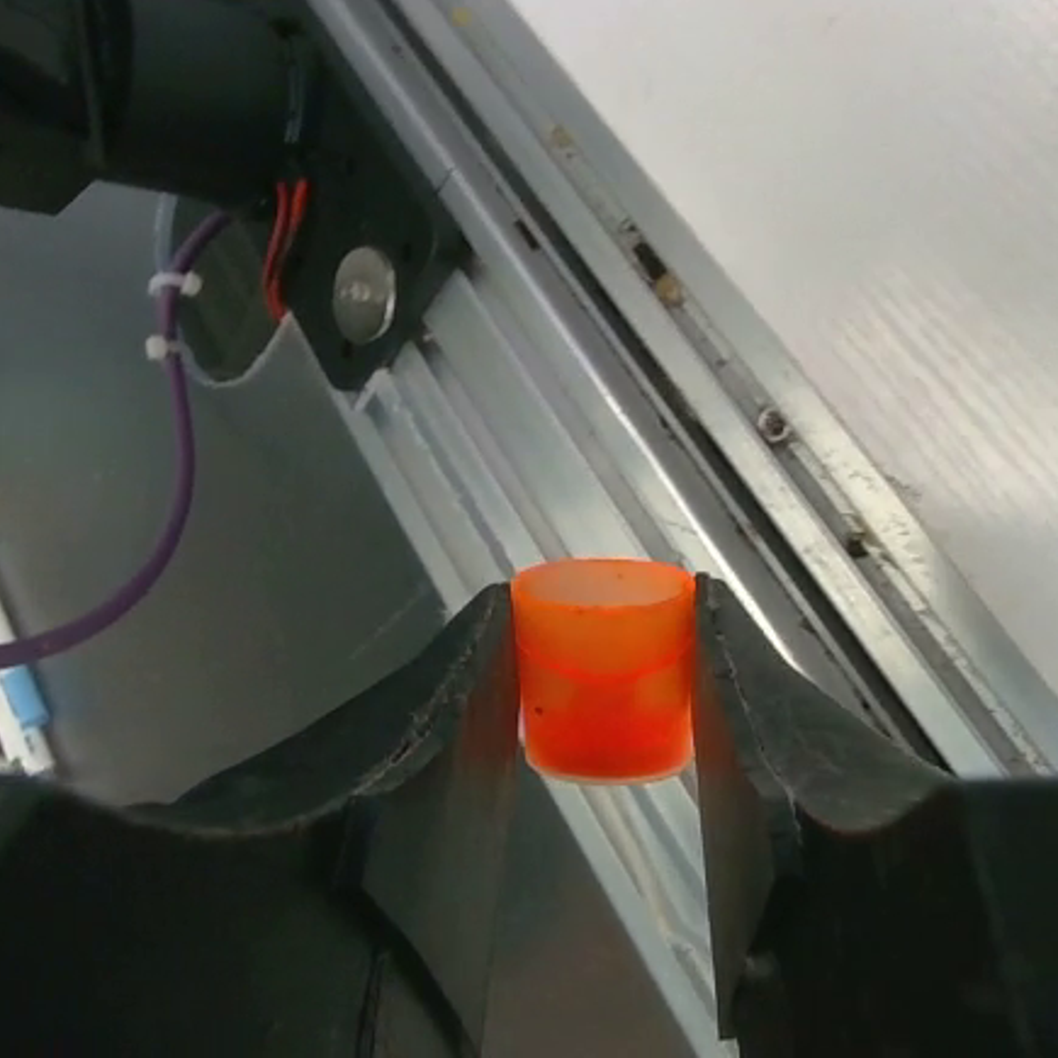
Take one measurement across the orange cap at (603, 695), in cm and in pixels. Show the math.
Actual size: about 3.2 cm
Opposite edges: (603, 560), (603, 781)
Size in pixels = 781 - 560 = 221 px
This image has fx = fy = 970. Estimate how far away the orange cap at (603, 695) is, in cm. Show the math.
Depth = focal length * actual size / size in pixels = 970 * 3.2 / 221 = 14.0 cm
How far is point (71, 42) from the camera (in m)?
0.235
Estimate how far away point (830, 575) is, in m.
0.209
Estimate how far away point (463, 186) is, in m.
0.273
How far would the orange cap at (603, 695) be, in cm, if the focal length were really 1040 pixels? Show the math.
Depth = focal length * actual size / size in pixels = 1040 * 3.2 / 221 = 15.1 cm
